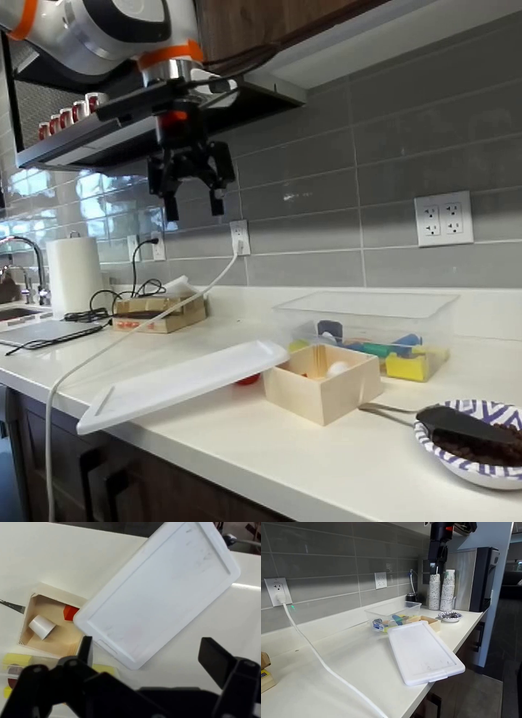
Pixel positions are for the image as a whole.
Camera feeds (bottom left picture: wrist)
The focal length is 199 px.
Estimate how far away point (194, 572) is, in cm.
41.3
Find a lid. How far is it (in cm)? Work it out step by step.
Location: (158, 592)
Edges: (99, 645), (219, 534)
Size in pixels = sqrt((219 - 99)^2 + (645 - 534)^2) = 163 px
Physical size ≈ 32.5 cm
Depth = focal length * physical size / size in pixels = 199 * 32.5 / 163 = 39.7 cm
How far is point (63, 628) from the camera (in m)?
0.484
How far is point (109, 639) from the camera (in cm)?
42.6
